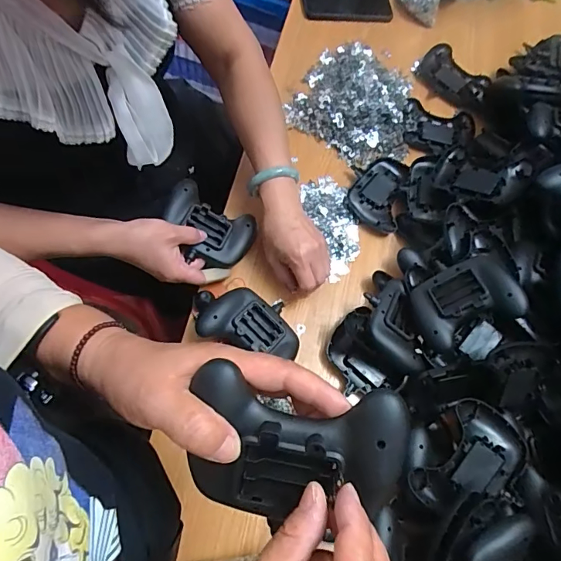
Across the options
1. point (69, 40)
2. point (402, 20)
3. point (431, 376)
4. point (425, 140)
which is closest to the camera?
point (69, 40)

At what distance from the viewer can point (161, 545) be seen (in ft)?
1.109

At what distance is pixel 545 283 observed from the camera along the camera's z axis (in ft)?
1.778

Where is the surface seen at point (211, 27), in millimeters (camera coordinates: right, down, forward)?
(-87, -320, 551)

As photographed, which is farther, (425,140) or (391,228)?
(425,140)

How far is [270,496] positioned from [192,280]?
339 millimetres

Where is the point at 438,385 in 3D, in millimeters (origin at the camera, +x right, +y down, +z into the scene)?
(187, 124, 517)

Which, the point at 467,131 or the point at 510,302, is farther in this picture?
the point at 467,131

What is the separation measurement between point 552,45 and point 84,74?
881 millimetres

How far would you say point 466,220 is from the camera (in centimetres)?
58.5

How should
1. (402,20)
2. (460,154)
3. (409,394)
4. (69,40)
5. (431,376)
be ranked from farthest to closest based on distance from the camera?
(402,20), (460,154), (409,394), (431,376), (69,40)

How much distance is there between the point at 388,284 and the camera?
1.963 feet

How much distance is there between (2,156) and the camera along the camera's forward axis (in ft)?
1.431

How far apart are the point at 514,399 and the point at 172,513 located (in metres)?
0.398

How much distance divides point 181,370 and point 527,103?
0.708 metres

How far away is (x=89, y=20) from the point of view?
436 millimetres

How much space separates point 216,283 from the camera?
0.588 meters

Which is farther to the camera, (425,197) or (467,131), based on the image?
(467,131)

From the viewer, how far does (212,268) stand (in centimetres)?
57.6

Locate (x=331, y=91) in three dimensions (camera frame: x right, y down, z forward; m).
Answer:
(0.086, -0.321, 0.742)

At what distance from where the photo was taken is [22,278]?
31.4 cm

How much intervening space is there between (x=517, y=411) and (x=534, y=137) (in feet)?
1.279

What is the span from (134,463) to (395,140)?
2.064 feet
